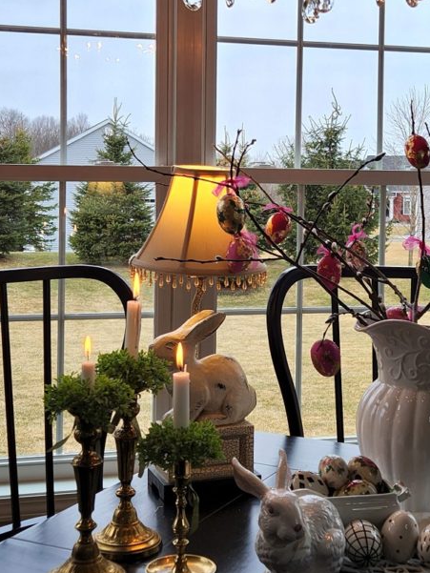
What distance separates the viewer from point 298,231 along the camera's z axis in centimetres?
254

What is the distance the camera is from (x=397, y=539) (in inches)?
46.5

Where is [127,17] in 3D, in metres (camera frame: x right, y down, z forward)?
(-0.26, -0.79, 2.42)

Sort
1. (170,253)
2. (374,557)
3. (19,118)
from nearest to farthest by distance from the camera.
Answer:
(374,557) → (170,253) → (19,118)

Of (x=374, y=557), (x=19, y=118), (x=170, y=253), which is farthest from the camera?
(x=19, y=118)

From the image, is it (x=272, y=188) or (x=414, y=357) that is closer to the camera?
(x=414, y=357)

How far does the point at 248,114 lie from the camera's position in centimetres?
251

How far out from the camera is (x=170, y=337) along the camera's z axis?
1.40m

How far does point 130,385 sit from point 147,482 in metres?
0.43

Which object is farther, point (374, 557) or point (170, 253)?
point (170, 253)

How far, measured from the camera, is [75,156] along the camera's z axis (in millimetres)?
2442

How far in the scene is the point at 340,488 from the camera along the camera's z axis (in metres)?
1.26

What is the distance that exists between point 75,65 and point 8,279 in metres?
0.84

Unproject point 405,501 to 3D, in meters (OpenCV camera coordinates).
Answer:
(0.29, 0.32, 1.29)

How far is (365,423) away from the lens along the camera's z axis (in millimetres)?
1296

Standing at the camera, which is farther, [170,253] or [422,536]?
[170,253]

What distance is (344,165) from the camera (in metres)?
2.59

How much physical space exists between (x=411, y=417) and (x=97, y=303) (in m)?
1.42

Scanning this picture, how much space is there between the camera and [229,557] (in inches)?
48.0

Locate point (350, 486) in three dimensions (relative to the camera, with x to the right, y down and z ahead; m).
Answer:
(0.20, 0.29, 1.24)

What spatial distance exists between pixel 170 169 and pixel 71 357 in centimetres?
62

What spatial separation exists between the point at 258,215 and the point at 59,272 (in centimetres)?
65

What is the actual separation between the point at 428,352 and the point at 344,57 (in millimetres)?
1593
